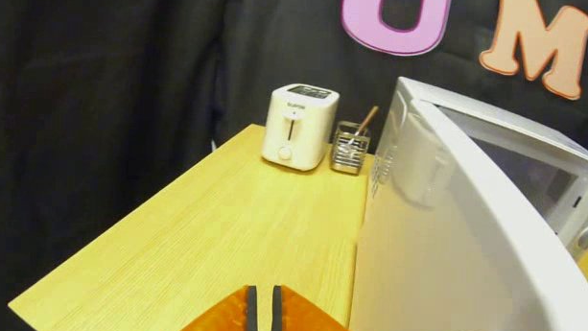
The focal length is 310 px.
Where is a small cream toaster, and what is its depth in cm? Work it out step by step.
Pixel: (302, 127)
Edges: (266, 118), (329, 133)
Apparent span = sqrt((329 - 266)^2 + (133 - 118)^2) = 65 px
Physical span: about 13.2 cm
Distance = focal length * physical span / apparent span = 310 * 13.2 / 65 = 63.0 cm
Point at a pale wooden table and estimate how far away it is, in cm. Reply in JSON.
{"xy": [220, 240], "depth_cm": 39.6}
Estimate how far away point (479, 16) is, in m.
0.527
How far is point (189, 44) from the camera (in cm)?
73.2
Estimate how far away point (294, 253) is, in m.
0.394
